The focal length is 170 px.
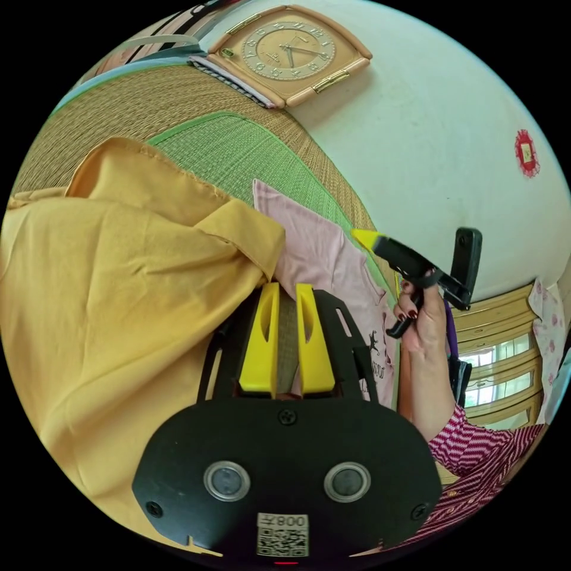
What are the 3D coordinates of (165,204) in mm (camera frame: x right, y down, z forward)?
(-64, -45, 66)

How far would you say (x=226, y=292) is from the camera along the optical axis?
8.5 centimetres

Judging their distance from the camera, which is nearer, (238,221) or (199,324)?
(199,324)

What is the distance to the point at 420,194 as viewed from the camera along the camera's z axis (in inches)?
17.65

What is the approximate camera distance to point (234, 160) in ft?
0.550

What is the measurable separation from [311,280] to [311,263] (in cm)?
2.6

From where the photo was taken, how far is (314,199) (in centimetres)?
28.8

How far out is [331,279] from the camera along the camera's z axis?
25.5 centimetres

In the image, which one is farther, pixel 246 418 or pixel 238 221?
pixel 238 221

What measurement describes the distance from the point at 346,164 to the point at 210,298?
0.629 meters

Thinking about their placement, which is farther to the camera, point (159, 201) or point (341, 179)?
point (341, 179)

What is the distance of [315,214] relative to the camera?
0.880 feet

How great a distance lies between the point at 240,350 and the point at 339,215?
0.384 m

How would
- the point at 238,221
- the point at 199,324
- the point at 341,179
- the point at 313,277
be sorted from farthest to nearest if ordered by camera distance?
the point at 341,179 → the point at 313,277 → the point at 238,221 → the point at 199,324

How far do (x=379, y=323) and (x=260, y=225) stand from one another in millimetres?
438

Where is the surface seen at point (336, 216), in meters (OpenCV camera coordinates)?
(0.109, -0.167, 0.341)

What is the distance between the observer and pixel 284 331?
170 mm

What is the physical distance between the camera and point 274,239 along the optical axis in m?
0.121

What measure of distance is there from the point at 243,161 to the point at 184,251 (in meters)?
0.194

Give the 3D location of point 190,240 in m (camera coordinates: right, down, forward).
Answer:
(-0.043, -0.022, 0.065)

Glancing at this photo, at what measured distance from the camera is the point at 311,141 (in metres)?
0.386

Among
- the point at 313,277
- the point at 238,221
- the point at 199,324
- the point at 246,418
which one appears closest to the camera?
the point at 246,418

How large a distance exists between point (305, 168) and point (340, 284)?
251 millimetres
